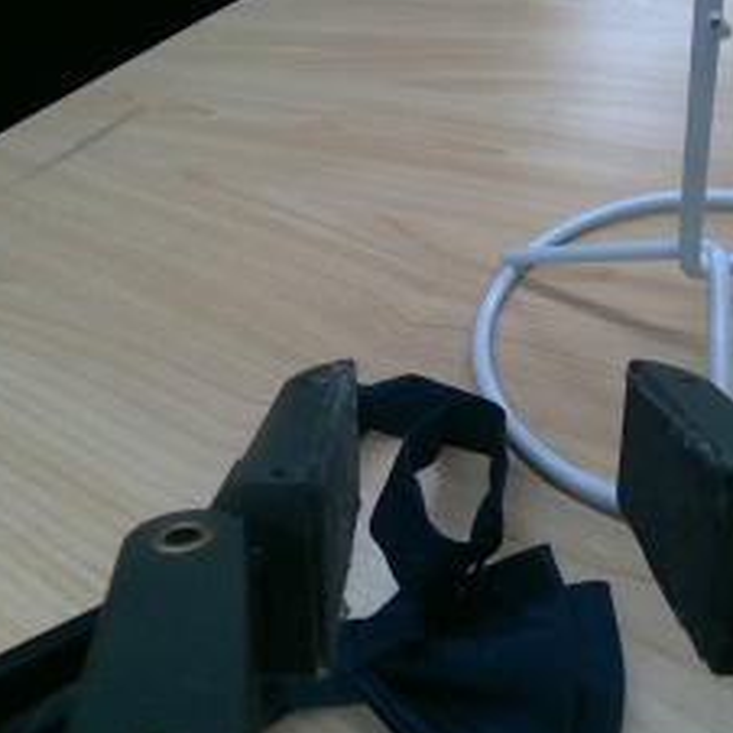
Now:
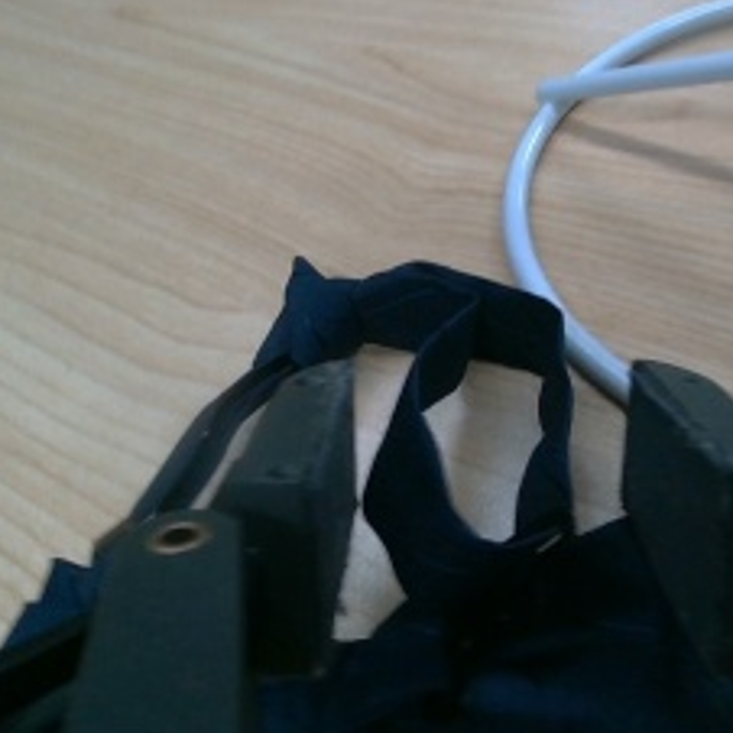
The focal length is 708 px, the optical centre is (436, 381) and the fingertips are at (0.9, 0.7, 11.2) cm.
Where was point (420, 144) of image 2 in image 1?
[415, 289]
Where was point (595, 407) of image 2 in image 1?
[528, 479]
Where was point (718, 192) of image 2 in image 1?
[625, 334]
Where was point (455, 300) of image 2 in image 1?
[434, 401]
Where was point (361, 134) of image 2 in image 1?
[372, 280]
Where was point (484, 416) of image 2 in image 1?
[452, 485]
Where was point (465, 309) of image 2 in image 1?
[440, 408]
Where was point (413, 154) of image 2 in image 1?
[410, 296]
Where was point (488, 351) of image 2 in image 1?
[455, 439]
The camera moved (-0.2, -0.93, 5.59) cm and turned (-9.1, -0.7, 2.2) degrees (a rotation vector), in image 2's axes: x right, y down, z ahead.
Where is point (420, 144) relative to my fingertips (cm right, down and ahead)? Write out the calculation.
In image 1: (415, 289)
Lens distortion: small
Corrected for the turn = (415, 289) rotated by (9.1, 0.7, -2.2) degrees = (417, 172)
Shift in y = 172 - 144 = 28 px
Pixels from centre = 172 - 381 = -209 px
Depth = (focal length · move down - pixels from centre · move ahead) / shift = (708 · (-0.93) - (-209) · 5.59) / 28 = (-658.44 - (-1168.31)) / 28 = 509.87 / 28 = 18.2 cm
Right of the camera = (x - centre x) · depth / focal length = (420 - 436) · 18.2 / 708 = -0.4 cm
Down from the camera = (y - centre y) · depth / focal length = (144 - 381) · 18.2 / 708 = -6.1 cm
Offset = (right, down, depth) - fingertips = (-0.4, -6.1, 18.2) - (0.9, 0.7, 11.2) = (-1.3, -6.8, 7.0) cm
Is that point where the fingertips would close? no
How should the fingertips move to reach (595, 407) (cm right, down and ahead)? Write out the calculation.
In image 1: (528, 479)
Lens distortion: small
Corrected for the turn = (528, 479) rotated by (9.1, 0.7, -2.2) degrees = (537, 362)
Shift in x = 537 - 595 = -58 px
Pixels from centre = 537 - 436 = 101 px
Depth = (focal length · move right - pixels from centre · move ahead) / shift = (708 · (-0.2) - 101 · 5.59) / (-58) = (-141.6 - 564.59) / (-58) = -706.19 / (-58) = 12.2 cm
Right of the camera = (x - centre x) · depth / focal length = (595 - 436) · 12.2 / 708 = 2.7 cm
Down from the camera = (y - centre y) · depth / focal length = (407 - 381) · 12.2 / 708 = 0.4 cm
Offset = (right, down, depth) - fingertips = (2.7, 0.4, 12.2) - (0.9, 0.7, 11.2) = (1.8, -0.3, 1.0) cm
Is that point where the fingertips would close? maybe
